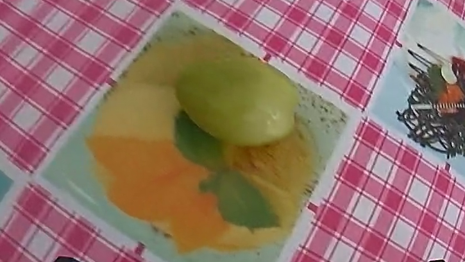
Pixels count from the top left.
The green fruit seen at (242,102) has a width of 5.2 centimetres.
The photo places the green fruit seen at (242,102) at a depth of 16.1 centimetres.
